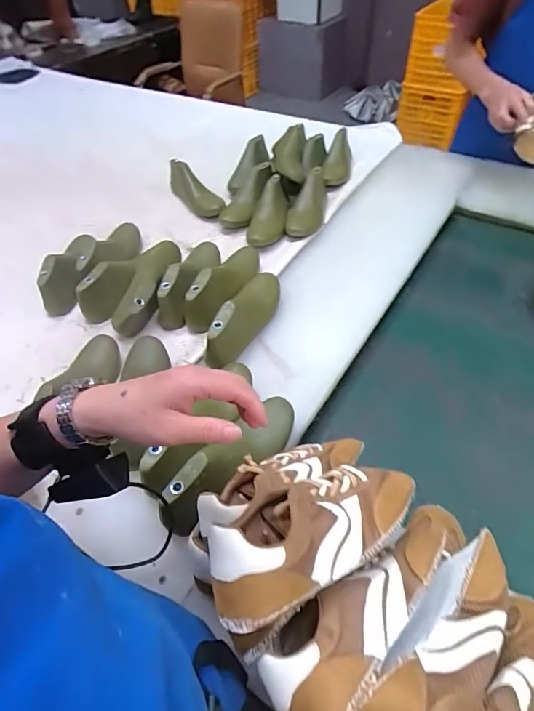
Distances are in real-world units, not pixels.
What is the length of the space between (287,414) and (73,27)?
2.229m

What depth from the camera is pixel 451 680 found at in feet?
1.052

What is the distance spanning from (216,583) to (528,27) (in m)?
1.386

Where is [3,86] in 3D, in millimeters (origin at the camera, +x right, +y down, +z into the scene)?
(-1075, -1096, 1684)

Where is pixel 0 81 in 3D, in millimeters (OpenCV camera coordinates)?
(-1073, -1103, 1663)

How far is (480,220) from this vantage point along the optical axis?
3.487 ft

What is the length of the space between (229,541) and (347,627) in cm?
12.2

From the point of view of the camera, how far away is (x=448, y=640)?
13.81 inches

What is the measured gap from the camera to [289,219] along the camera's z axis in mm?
942

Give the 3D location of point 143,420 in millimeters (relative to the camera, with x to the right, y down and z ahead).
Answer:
(-86, 46, 290)

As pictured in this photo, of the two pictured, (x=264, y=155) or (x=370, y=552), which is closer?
(x=370, y=552)

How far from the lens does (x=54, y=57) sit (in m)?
1.887

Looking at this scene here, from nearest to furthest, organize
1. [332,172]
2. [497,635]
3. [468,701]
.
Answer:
[468,701] → [497,635] → [332,172]

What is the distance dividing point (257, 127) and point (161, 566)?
1.331 metres

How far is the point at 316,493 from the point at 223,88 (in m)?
2.169

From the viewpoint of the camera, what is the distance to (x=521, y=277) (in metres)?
0.900

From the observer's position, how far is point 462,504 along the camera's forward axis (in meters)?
0.602

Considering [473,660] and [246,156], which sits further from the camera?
[246,156]

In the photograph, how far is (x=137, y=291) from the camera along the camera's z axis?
73.1cm

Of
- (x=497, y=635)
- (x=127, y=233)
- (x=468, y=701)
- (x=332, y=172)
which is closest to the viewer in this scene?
(x=468, y=701)

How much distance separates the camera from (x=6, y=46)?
1.937m

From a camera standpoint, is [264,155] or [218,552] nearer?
[218,552]

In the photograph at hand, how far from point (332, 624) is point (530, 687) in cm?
16.9
